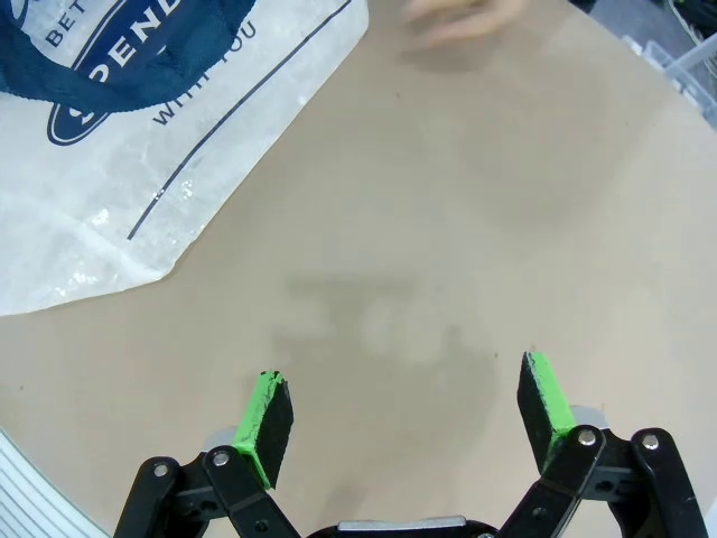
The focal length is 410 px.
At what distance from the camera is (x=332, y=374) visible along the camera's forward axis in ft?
0.815

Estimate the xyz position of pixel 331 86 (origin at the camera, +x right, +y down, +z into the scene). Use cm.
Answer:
(-2.0, -13.4, 26.6)

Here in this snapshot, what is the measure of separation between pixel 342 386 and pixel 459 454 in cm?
9.3

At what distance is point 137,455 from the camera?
233mm

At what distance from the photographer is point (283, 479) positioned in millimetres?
239

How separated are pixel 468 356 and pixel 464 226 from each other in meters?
0.086

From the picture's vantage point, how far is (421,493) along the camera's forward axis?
0.244 metres

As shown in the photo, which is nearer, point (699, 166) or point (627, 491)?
point (627, 491)

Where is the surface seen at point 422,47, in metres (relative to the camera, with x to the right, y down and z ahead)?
(0.048, -0.175, 0.274)

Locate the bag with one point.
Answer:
(134, 158)

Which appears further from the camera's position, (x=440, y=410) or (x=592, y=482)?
(x=440, y=410)

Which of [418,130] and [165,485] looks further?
[418,130]

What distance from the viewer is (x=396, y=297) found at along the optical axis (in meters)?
0.256

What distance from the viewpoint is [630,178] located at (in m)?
0.277

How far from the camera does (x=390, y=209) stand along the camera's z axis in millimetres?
261

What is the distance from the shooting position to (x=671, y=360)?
0.267 meters

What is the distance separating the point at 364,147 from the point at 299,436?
19.3cm

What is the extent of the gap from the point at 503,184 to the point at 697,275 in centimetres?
21.2
